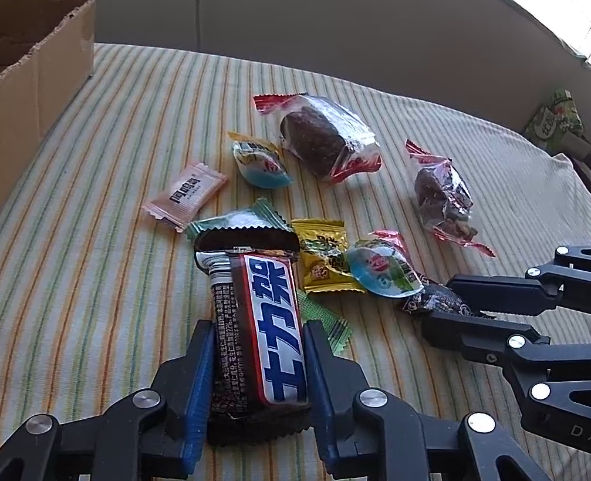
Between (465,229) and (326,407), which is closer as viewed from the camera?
(326,407)

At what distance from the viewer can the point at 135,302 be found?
126mm

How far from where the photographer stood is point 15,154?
4.95 inches

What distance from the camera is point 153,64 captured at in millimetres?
237

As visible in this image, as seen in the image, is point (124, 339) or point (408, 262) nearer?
point (124, 339)

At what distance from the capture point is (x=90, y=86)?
203 mm

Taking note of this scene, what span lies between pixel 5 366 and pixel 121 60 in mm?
239

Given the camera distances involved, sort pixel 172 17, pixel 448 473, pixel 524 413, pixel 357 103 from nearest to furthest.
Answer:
1. pixel 448 473
2. pixel 524 413
3. pixel 357 103
4. pixel 172 17

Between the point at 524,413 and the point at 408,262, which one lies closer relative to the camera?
the point at 524,413

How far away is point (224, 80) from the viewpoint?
0.816 feet

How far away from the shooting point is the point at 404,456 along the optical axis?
0.061 m

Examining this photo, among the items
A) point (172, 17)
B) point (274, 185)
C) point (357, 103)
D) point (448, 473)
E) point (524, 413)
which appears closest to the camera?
point (448, 473)

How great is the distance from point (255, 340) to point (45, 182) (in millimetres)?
129

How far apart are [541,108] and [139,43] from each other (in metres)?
0.984

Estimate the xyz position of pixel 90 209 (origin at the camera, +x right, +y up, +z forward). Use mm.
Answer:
(-93, 14, 145)

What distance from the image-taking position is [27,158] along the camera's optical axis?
0.142 meters

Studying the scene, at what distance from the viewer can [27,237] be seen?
0.407 ft

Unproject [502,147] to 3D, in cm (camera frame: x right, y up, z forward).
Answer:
(23.3, 10.1, 34.6)

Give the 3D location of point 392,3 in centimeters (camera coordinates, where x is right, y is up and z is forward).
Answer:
(19.0, 43.2, 54.6)

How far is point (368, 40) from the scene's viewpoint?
1.977ft

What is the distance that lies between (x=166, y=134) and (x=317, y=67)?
0.531m

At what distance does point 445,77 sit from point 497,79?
0.516 ft
